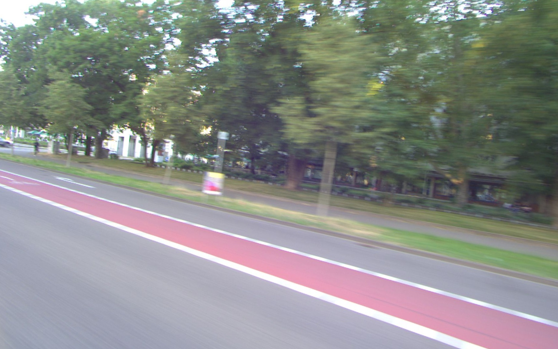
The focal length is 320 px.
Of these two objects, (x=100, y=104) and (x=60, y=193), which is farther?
(x=100, y=104)

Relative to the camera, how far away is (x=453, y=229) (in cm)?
1301

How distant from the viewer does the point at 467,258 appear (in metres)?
8.10

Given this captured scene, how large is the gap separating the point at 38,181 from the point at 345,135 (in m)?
13.0

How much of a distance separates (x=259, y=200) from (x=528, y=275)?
38.0 ft

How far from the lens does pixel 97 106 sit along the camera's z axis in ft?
80.8

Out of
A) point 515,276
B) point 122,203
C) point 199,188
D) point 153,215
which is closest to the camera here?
point 515,276

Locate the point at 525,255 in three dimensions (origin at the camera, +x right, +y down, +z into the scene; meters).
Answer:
(7.07, 2.24, 9.26)

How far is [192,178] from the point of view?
76.2ft

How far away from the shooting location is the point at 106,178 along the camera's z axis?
709 inches

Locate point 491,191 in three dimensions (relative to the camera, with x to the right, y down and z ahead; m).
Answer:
(29.58, 2.23, 44.93)

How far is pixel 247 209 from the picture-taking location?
12.7 metres

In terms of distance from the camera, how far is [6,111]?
2716 cm

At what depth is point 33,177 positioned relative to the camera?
15.0 metres

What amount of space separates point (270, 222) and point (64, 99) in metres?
18.7

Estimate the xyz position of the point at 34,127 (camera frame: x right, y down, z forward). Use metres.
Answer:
(-25.43, -4.69, 33.45)

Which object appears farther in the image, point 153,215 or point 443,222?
point 443,222

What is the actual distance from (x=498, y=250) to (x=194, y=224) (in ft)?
29.3

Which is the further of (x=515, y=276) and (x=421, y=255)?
(x=421, y=255)

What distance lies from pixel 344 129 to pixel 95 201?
8925 millimetres

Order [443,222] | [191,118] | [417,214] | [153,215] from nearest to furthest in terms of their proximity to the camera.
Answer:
[153,215], [443,222], [417,214], [191,118]

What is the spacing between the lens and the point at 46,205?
844 centimetres

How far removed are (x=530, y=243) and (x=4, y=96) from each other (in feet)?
140
